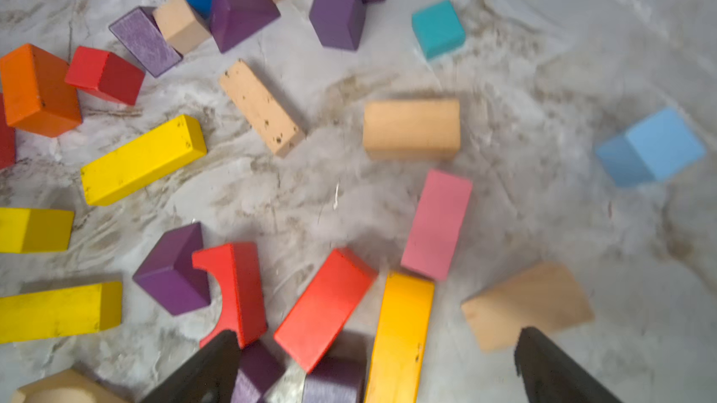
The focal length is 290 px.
From the camera's view, the hand is located, with respect to the purple brick near (166, 275), on the right.
Compared with the purple brick near (166, 275), the orange bar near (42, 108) sits to the left in the photo.
Moving the orange bar over to the purple cube near (339, 9) requires a horizontal shift in the frame to the right.
